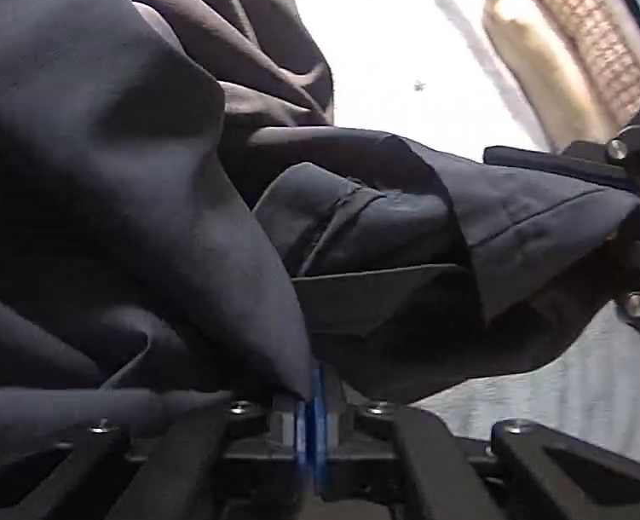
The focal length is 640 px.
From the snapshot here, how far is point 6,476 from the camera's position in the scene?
0.075 metres

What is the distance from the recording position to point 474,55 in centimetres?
57.9

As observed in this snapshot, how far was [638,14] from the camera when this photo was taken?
0.524m

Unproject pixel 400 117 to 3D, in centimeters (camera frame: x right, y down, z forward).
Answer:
(5.2, -9.3, 40.8)

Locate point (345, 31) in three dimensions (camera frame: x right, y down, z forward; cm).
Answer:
(1.7, -14.9, 40.2)

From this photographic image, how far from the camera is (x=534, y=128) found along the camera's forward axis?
0.620 m

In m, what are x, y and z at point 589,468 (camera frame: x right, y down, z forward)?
(0.038, 0.030, 0.081)

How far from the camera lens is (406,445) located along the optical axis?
0.090m

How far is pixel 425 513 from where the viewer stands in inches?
2.73

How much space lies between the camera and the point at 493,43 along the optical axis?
0.661 m

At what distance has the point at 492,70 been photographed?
602mm

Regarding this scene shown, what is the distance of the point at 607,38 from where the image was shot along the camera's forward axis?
56.0cm
